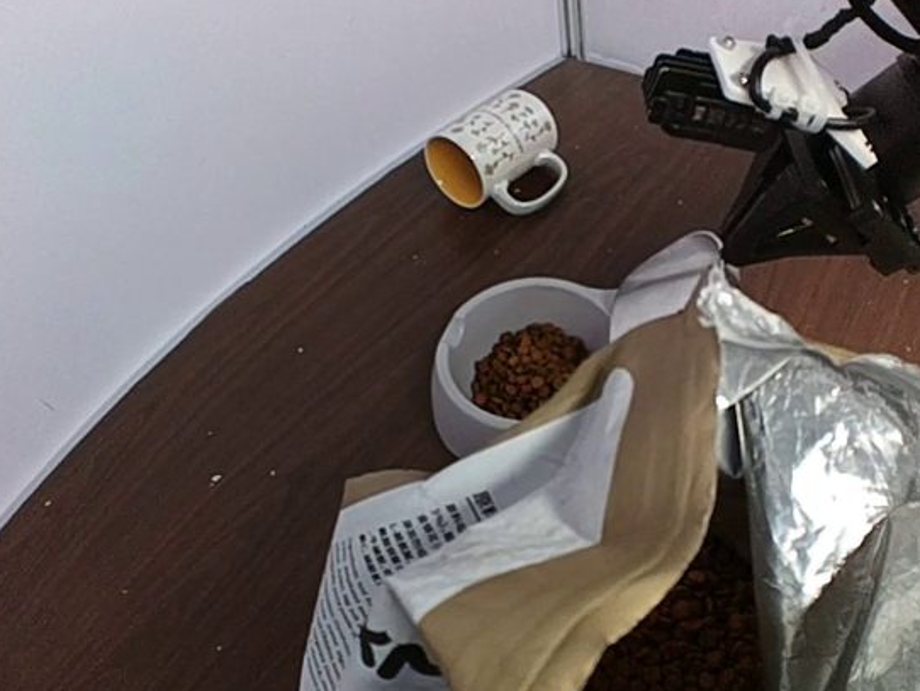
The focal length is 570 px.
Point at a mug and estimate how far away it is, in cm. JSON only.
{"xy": [506, 136], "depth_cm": 52.9}
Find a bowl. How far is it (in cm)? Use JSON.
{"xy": [515, 304], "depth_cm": 44.6}
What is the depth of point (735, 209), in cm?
27.4
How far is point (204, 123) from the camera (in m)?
0.466
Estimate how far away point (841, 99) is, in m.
0.194
